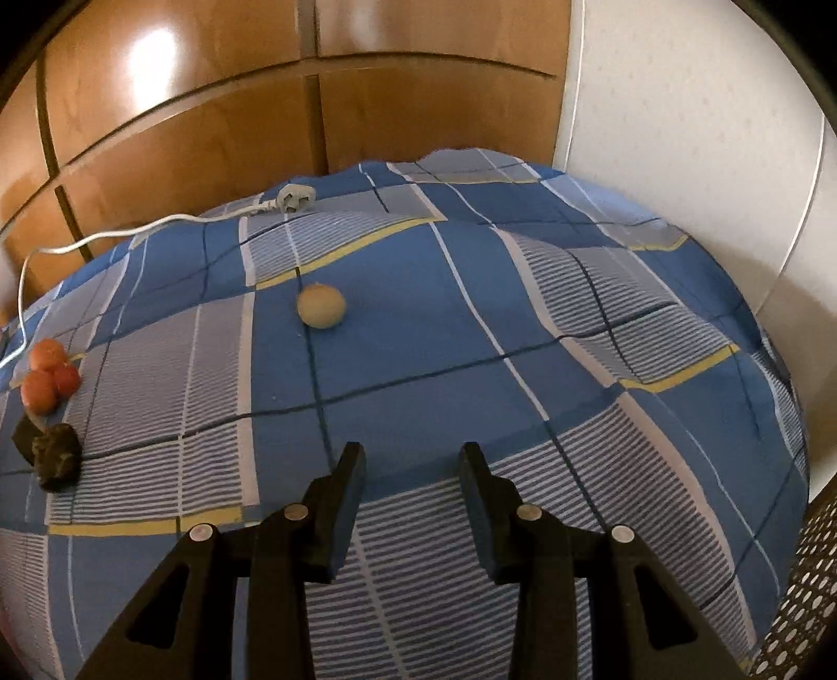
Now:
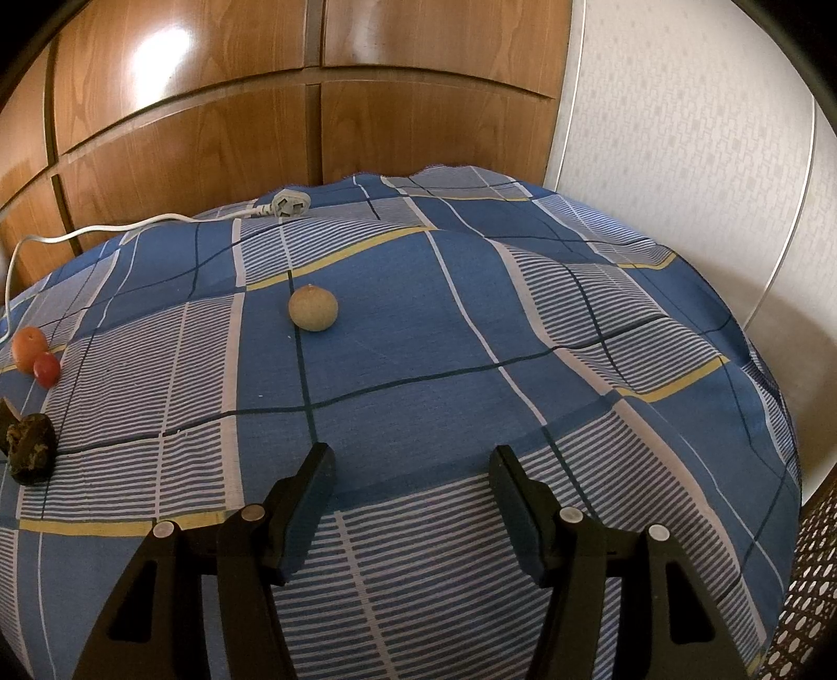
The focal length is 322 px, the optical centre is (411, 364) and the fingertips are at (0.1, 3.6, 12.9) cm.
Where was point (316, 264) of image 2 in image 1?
[323, 260]
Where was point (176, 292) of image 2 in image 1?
[188, 294]
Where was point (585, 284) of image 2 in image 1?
[591, 271]
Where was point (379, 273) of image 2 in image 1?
[386, 267]
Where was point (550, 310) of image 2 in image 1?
[556, 299]
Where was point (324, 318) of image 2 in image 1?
[332, 316]
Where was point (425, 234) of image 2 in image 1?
[429, 225]
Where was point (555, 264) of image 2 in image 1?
[561, 252]
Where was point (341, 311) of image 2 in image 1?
[348, 307]
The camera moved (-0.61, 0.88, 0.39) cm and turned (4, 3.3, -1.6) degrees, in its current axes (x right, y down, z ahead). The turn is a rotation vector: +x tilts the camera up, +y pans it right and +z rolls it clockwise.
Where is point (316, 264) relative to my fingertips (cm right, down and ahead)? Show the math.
Same point in image 1: (323, 260)
Lens distortion: small
Corrected for the turn = (323, 260) rotated by (-4, -3.3, 1.6) degrees = (307, 280)
Shift in y = 280 - 264 = 16 px
Pixels from centre = 280 - 364 = -84 px
Depth = (focal length · move down - pixels from centre · move ahead) / shift = (322 · 0.88 - (-84) · 0.39) / 16 = (283.36 - (-32.76)) / 16 = 316.12 / 16 = 19.8 cm
Right of the camera ≈ -6.2 cm
Down from the camera ≈ -6.6 cm
From the fingertips = (right, down, depth) - fingertips = (-6.2, -6.6, 19.8) - (0.1, 3.6, 12.9) = (-6.3, -10.2, 6.9) cm
Between the fingers? no
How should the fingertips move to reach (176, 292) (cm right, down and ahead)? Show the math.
Same point in image 1: (188, 294)
Lens distortion: noticeable, but triangulation still works here
Corrected for the turn = (188, 294) rotated by (-4, -3.3, 1.6) degrees = (165, 308)
Shift in y = 308 - 292 = 16 px
Pixels from centre = 308 - 364 = -56 px
Depth = (focal length · move down - pixels from centre · move ahead) / shift = (322 · 0.88 - (-56) · 0.39) / 16 = (283.36 - (-21.84)) / 16 = 305.2 / 16 = 19.1 cm
Right of the camera ≈ -17.7 cm
Down from the camera ≈ -5.5 cm
From the fingertips = (right, down, depth) - fingertips = (-17.7, -5.5, 19.1) - (0.1, 3.6, 12.9) = (-17.8, -9.1, 6.2) cm
Between the fingers? no
